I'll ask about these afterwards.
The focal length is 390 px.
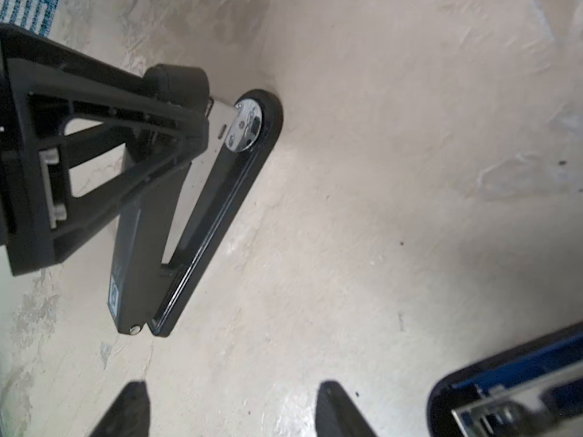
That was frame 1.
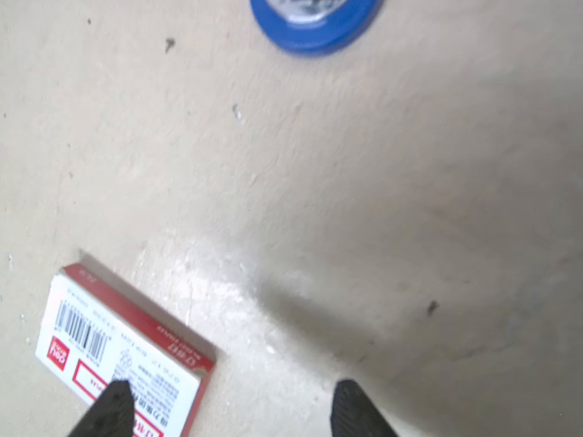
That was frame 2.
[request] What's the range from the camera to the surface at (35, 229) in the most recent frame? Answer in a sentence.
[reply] From the lens, the surface at (35, 229) in the most recent frame is about 154 mm away.
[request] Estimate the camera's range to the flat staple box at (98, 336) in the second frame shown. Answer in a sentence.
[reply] The z-distance from the camera to the flat staple box at (98, 336) in the second frame shown is 138 mm.
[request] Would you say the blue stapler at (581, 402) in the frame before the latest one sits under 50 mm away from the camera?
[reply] Nope.
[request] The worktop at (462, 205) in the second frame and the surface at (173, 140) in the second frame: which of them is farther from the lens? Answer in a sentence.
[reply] When the worktop at (462, 205) in the second frame and the surface at (173, 140) in the second frame are compared by camera distance, the farther is the surface at (173, 140) in the second frame.
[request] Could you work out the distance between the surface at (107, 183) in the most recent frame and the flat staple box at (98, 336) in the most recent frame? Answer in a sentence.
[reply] The Euclidean distance from the surface at (107, 183) in the most recent frame to the flat staple box at (98, 336) in the most recent frame measures 53 mm.
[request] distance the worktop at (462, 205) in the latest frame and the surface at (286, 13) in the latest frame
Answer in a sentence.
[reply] The worktop at (462, 205) in the latest frame and the surface at (286, 13) in the latest frame are 66 mm apart.
